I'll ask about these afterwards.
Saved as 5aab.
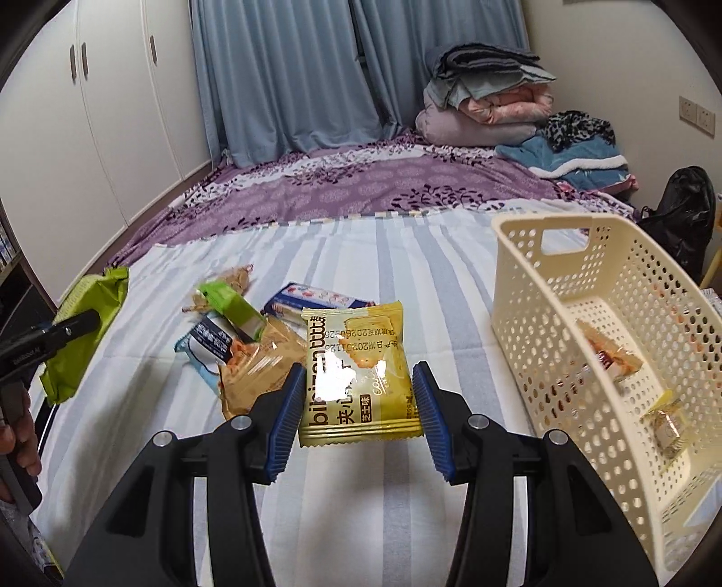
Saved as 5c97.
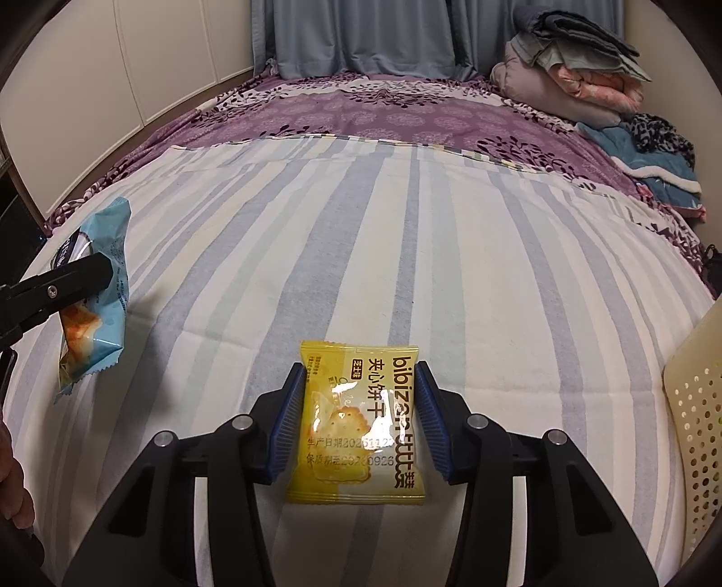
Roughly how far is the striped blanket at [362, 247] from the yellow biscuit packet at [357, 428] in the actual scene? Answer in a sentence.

The distance is about 12.2 centimetres.

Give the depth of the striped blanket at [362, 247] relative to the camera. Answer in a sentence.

It's roughly 18.7 centimetres from the lens.

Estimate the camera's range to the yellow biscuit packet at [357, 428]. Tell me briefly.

9.8 centimetres or so.

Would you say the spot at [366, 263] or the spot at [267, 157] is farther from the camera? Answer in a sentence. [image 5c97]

The spot at [267, 157] is more distant.

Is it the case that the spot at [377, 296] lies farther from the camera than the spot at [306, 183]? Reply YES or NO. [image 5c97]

NO

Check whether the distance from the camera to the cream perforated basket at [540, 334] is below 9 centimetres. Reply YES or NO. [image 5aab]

NO

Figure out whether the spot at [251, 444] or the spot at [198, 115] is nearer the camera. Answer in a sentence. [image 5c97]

Pretty sure it's the spot at [251, 444].

